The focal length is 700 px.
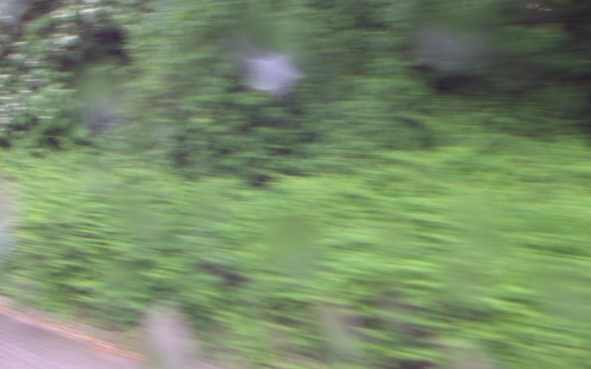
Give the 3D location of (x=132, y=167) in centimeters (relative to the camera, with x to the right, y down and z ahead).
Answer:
(-158, -16, 660)

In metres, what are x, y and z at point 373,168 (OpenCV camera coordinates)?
(0.61, -0.12, 5.69)

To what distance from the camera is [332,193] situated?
528 cm

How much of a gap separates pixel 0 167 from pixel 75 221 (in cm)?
219

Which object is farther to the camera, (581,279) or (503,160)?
(503,160)

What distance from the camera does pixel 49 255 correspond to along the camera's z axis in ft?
19.9

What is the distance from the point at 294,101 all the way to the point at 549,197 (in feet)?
10.1

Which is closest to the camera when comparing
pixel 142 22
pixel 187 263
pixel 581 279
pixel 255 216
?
pixel 581 279

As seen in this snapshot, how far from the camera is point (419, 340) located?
5.12 m

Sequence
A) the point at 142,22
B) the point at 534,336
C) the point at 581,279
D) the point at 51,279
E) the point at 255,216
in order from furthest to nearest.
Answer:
1. the point at 142,22
2. the point at 51,279
3. the point at 255,216
4. the point at 581,279
5. the point at 534,336

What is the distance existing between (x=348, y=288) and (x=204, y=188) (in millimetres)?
1750

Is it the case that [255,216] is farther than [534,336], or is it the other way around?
[255,216]

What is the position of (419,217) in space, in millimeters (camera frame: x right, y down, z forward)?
(841, 222, 4945)

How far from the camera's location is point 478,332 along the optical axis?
418 centimetres

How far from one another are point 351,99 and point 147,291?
2.39 meters

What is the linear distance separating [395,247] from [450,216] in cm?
40

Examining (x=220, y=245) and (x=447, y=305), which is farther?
(x=220, y=245)

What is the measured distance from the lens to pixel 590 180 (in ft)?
17.2

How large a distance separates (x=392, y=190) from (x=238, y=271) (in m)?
1.35

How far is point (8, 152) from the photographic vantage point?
27.7 ft

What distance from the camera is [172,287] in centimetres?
522

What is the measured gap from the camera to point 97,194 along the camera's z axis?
6004 millimetres

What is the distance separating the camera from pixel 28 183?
6.49 m
